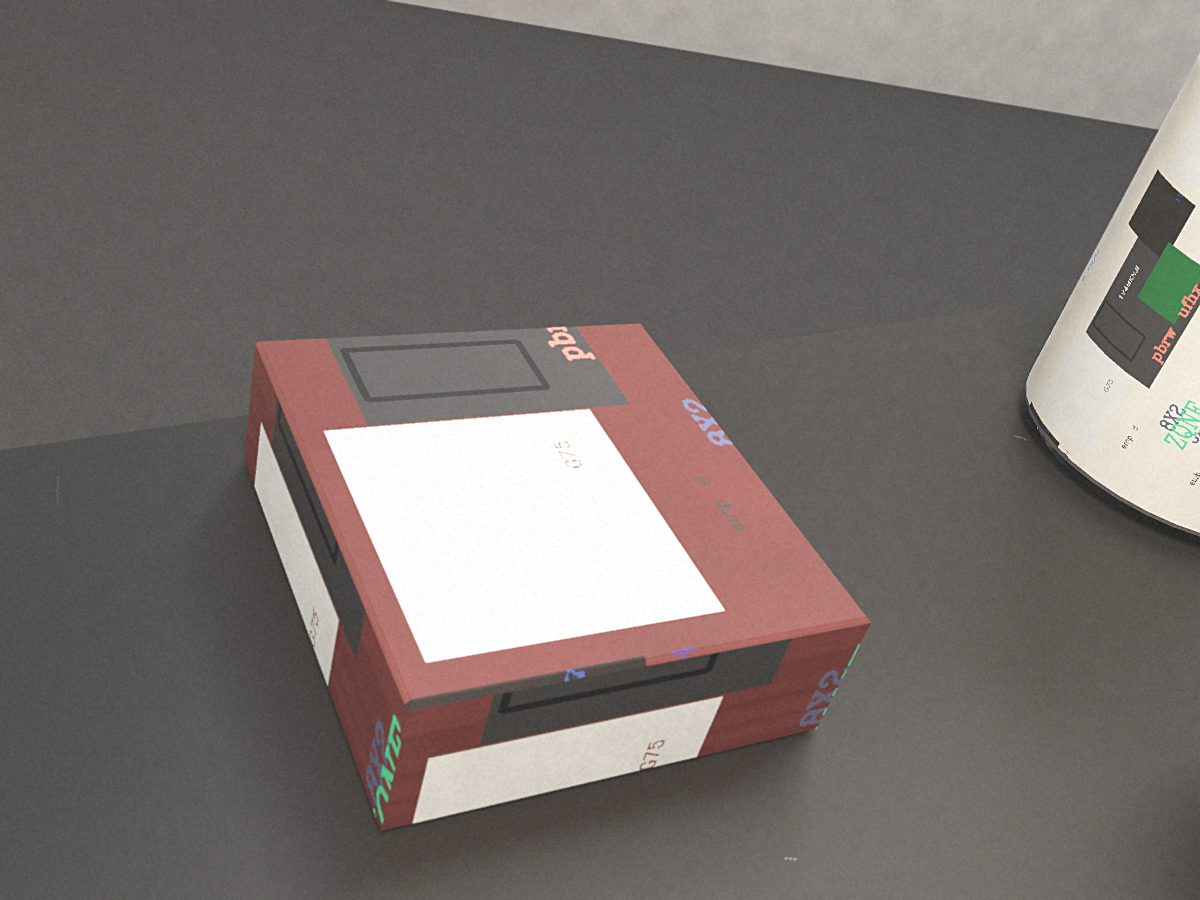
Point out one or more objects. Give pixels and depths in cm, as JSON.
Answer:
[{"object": "box", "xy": [533, 562], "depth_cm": 19.0}]

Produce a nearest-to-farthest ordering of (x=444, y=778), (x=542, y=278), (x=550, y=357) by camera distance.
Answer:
(x=444, y=778)
(x=550, y=357)
(x=542, y=278)

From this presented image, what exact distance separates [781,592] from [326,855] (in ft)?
0.252

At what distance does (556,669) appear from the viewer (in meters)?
0.175

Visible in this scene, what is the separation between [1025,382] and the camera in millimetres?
328

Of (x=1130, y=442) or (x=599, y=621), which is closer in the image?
(x=599, y=621)

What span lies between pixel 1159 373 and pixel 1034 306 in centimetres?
9.7

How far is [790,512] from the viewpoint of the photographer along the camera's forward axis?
261 mm

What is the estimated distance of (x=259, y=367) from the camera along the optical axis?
0.217 meters

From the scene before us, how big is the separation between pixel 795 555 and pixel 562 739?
50 mm

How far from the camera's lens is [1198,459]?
0.274 m

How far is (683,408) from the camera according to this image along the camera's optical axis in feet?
0.762

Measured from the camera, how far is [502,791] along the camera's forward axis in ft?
0.609

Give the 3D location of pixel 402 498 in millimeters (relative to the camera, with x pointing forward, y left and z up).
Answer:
(195, 30, -7)

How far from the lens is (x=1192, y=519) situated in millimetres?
281

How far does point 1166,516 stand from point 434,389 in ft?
0.549

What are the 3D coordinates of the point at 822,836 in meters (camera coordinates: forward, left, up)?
(0.198, -0.034, -0.059)

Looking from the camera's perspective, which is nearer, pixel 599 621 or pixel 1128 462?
pixel 599 621
